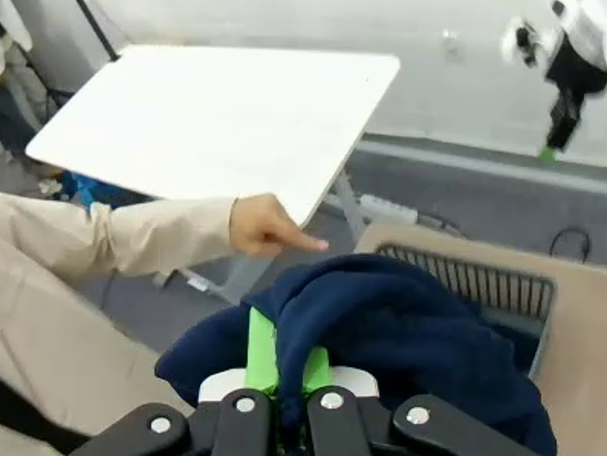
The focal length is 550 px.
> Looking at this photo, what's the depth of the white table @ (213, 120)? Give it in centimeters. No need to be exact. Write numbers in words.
One hundred forty-five centimetres
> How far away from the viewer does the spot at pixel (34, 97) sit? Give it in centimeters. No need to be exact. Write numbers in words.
Two hundred ninety-eight centimetres
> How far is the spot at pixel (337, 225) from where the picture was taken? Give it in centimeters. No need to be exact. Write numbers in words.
Two hundred twenty-seven centimetres
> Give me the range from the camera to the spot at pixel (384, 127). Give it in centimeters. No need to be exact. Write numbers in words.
Two hundred twenty-five centimetres
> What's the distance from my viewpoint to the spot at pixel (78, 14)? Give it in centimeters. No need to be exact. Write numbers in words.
Two hundred sixty centimetres
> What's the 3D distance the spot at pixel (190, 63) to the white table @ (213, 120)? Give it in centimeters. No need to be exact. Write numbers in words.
Thirty-five centimetres
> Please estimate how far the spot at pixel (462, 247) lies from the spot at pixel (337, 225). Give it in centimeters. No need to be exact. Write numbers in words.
One hundred twenty-nine centimetres
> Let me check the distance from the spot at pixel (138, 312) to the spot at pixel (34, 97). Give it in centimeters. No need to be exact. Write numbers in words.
One hundred sixty-one centimetres
